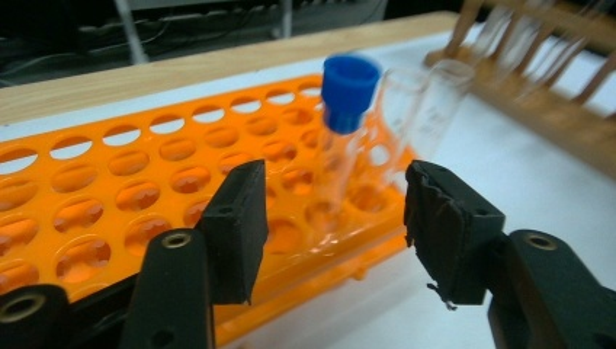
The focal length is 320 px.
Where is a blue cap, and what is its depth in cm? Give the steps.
Pixel: (352, 76)
Edges: (345, 133), (353, 55)
Apparent size = √((353 - 345)² + (133 - 55)²) = 78 px
Actual size ≈ 2.3 cm
Distance from the camera = focal length · actual size / apparent size = 320 · 2.3 / 78 = 9.4 cm
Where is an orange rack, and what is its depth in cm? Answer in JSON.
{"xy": [109, 181], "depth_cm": 13.9}
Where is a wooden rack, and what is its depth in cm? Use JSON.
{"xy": [555, 114], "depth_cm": 26.9}
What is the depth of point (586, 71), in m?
0.363
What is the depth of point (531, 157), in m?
0.249
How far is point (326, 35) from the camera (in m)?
0.430
